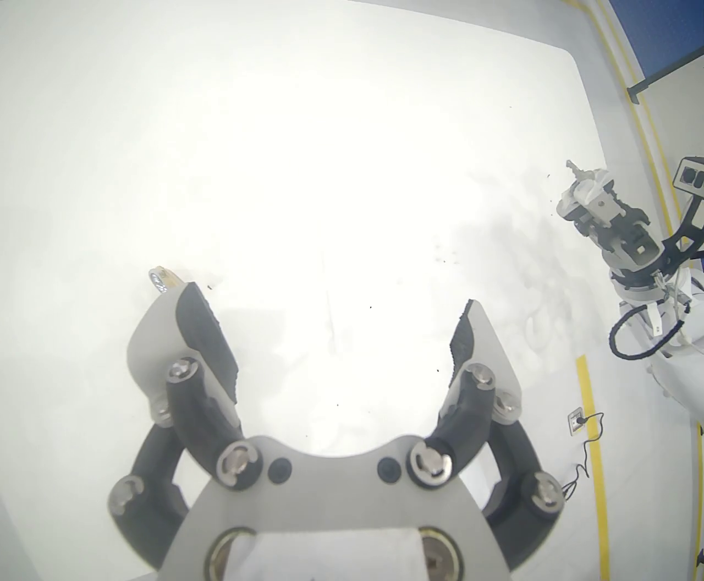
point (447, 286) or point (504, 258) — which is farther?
point (504, 258)

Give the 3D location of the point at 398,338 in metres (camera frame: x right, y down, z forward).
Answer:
(0.069, 0.058, 0.320)

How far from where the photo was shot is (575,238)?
45.2cm

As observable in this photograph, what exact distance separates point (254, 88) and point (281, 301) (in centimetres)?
23.9

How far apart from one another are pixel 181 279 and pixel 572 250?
60.0 cm

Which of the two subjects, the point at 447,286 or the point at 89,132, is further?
the point at 447,286

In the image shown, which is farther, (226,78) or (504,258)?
(504,258)

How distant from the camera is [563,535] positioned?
124.4 cm

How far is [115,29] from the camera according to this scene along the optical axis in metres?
0.237

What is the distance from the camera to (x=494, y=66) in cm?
41.1

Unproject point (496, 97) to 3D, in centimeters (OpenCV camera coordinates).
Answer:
(25.3, -31.3, 40.6)

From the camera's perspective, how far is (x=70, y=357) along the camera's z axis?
21.8 centimetres

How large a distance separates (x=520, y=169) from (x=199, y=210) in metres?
0.470

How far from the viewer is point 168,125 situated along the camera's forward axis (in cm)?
25.3

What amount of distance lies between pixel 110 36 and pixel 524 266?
1.941ft

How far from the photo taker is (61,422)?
21.2 centimetres

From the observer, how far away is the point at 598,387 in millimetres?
1297

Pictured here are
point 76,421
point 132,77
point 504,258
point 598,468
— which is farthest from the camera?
point 598,468

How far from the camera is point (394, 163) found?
0.333 metres

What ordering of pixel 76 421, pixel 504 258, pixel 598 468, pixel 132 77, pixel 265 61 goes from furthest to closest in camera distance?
pixel 598 468, pixel 504 258, pixel 265 61, pixel 132 77, pixel 76 421

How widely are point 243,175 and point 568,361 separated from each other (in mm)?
574

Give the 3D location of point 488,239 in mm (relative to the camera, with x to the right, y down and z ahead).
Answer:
(214, -73, 377)

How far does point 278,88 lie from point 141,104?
0.470ft
